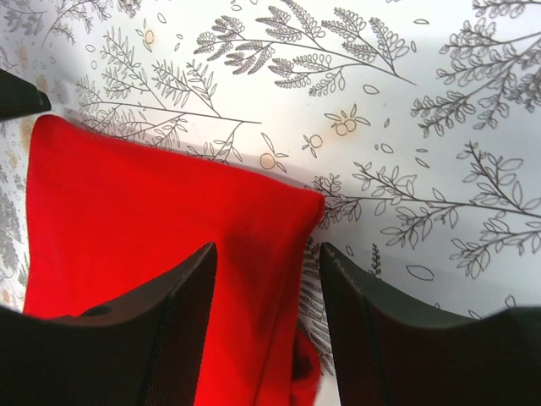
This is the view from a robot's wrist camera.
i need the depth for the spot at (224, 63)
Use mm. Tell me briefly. I'd estimate 165 mm.
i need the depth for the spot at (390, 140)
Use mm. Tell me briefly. I'd estimate 128 mm.
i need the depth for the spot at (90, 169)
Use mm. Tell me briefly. I'd estimate 209 mm.
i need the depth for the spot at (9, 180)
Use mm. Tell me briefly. I'd estimate 350 mm.
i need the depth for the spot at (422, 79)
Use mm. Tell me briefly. I'd estimate 118 mm.
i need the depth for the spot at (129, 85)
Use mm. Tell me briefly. I'd estimate 209 mm.
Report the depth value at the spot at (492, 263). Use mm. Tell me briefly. Maybe 116 mm.
